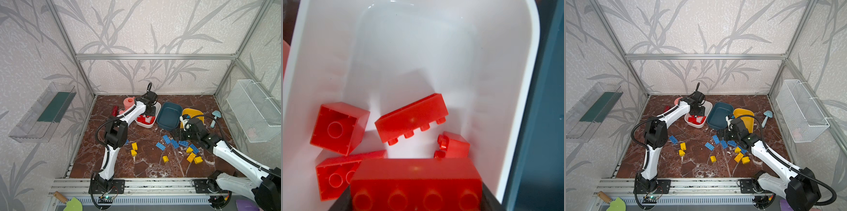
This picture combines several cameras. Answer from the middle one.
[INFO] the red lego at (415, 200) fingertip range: 21 millimetres.
